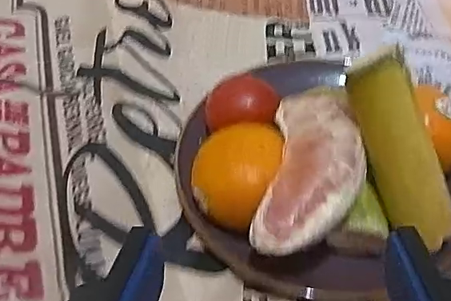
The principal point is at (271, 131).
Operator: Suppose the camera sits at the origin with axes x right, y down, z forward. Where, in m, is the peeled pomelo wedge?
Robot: [0.020, 0.034, 0.237]
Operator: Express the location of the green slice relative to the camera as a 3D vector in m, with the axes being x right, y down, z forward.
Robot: [0.046, 0.055, 0.250]
